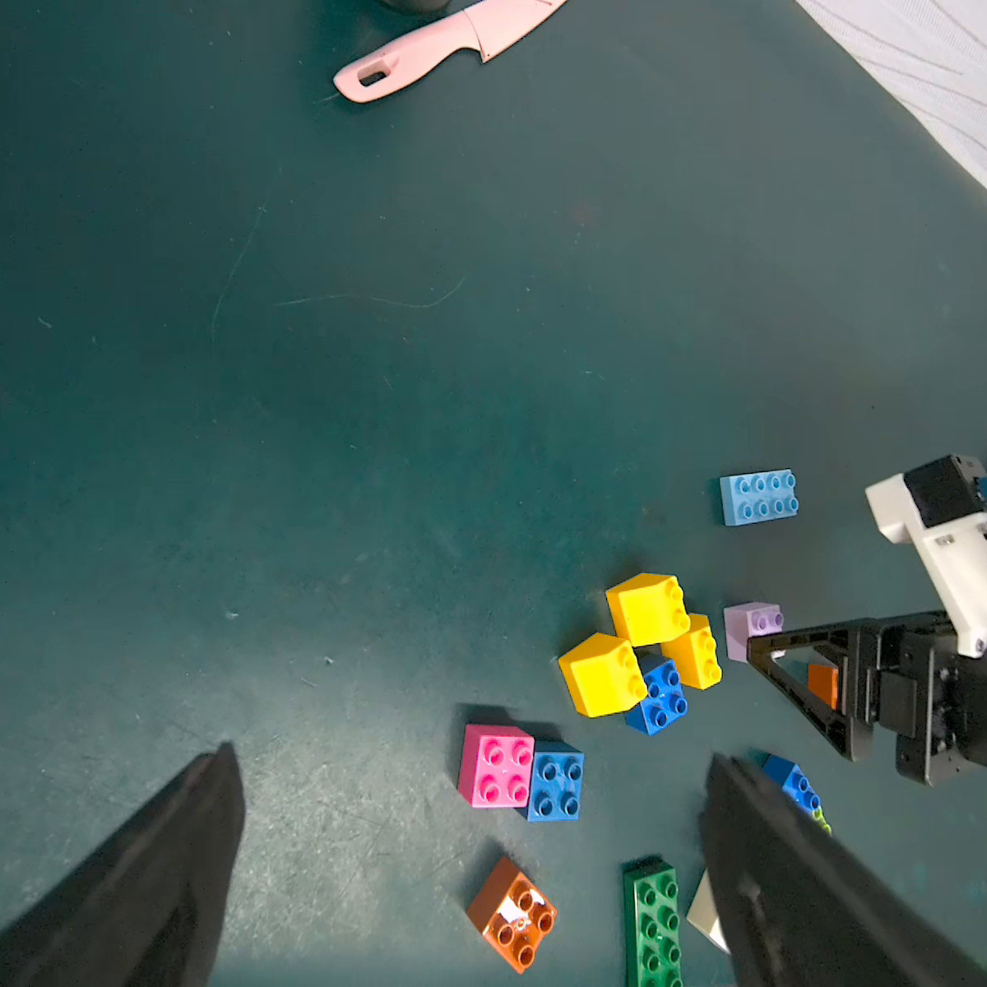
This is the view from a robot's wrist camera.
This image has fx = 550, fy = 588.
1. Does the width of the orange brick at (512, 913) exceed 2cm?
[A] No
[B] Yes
[B] Yes
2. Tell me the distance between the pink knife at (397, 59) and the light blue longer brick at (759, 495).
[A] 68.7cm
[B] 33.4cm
[B] 33.4cm
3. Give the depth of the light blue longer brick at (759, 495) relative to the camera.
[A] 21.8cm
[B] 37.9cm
[B] 37.9cm
